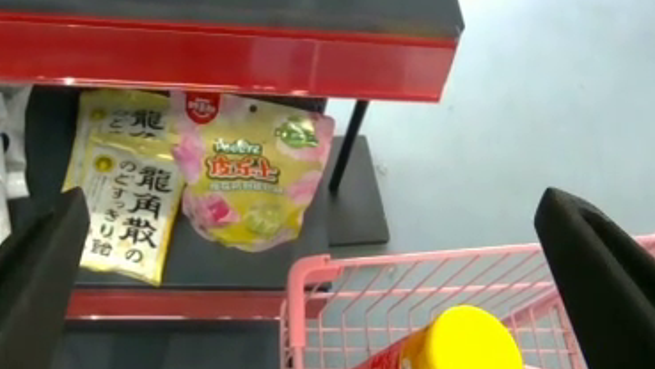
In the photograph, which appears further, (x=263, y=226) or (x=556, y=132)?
(x=556, y=132)

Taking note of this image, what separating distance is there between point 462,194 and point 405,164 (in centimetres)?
16.4

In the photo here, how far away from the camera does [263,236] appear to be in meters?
0.695

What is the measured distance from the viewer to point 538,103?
1.758m

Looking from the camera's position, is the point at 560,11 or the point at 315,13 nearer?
the point at 315,13

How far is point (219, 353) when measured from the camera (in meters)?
1.014

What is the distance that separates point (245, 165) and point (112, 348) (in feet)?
1.893

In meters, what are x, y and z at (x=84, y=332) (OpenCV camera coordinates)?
(-0.445, 0.272, 1.003)

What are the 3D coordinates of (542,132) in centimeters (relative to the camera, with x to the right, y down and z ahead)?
(58.7, -13.8, 170.4)

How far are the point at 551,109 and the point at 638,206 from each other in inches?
13.85

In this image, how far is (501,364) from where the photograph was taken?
0.375 m

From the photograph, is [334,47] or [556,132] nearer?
[334,47]

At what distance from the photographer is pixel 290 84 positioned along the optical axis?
35.8 cm

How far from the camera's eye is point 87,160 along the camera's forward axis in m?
0.709

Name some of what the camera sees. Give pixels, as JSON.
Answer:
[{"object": "pink cart", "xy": [410, 261]}]

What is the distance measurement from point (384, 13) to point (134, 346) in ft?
2.795

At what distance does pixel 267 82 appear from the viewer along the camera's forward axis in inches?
13.94

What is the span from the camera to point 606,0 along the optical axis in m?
2.073
